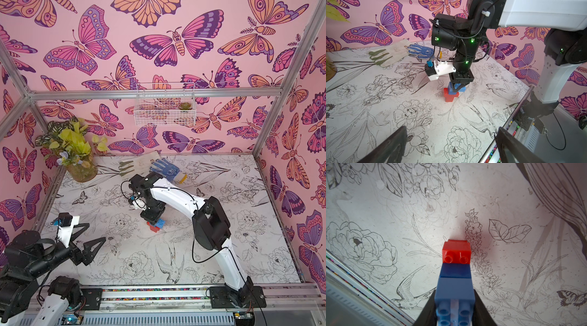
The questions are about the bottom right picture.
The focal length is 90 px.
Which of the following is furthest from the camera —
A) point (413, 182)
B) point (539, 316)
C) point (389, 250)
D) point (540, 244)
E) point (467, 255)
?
point (539, 316)

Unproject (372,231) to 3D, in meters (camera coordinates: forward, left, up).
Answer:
(0.158, 0.141, 0.018)

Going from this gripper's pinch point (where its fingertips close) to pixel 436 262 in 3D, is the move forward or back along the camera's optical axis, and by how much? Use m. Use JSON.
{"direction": "forward", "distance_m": 0.084}

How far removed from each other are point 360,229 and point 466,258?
186mm

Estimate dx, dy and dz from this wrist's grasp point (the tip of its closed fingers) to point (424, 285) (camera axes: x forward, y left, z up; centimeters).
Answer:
(11.6, 6.9, -4.1)

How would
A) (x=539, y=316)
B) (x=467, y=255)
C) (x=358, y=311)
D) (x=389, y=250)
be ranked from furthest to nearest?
(x=358, y=311), (x=539, y=316), (x=389, y=250), (x=467, y=255)

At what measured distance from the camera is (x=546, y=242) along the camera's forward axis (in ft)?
0.487

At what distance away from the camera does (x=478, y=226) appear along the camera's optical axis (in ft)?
0.471

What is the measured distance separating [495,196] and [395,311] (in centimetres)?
36.0

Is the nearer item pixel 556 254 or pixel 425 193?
pixel 425 193

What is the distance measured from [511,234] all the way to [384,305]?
0.355 m

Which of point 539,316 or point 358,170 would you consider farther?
point 539,316

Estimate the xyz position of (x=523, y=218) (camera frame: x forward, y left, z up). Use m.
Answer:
(0.135, -0.102, 0.033)

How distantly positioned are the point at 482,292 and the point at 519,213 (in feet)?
0.539

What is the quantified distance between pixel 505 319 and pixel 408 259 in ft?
0.960

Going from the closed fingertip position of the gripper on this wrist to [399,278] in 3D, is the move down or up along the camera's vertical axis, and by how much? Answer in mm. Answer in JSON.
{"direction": "down", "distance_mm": 25}

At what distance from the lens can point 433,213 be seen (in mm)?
139

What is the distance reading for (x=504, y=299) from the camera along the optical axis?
216mm

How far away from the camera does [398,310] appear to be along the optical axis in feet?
0.868

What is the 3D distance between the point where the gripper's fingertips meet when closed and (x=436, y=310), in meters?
0.025

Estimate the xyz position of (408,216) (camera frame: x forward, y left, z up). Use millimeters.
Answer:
(143, 71, 39)

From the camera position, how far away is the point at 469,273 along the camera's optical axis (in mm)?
93

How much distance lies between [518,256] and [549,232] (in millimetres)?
55

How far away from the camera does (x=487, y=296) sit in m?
0.214

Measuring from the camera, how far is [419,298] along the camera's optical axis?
9.16 inches

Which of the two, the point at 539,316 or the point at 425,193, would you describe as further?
the point at 539,316

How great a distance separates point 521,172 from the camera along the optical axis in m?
0.112
